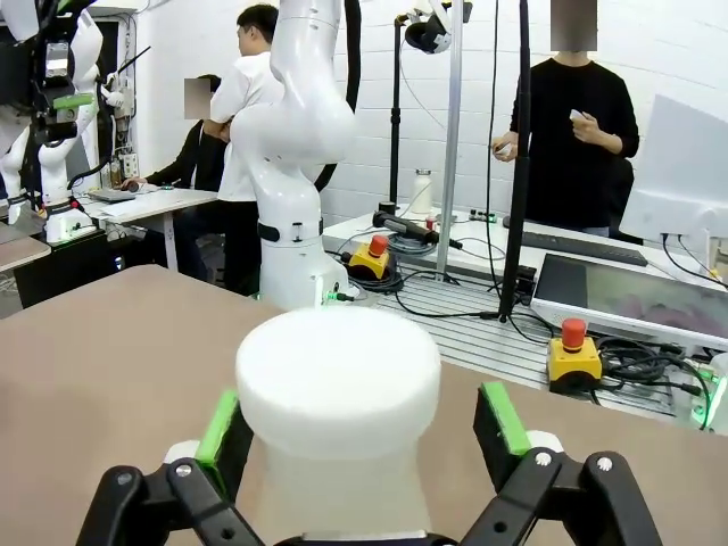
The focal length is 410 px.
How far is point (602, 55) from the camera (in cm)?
185.0
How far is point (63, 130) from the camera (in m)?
0.249
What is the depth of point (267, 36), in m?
1.592
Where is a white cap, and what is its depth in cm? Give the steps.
Position in the image: (339, 381)
Edge pixels: (238, 382), (438, 382)
Span in the image = 438 - 238 = 200 px
Physical span ~ 4.6 cm
Depth = focal length * physical span / span in the image = 410 * 4.6 / 200 = 9.4 cm
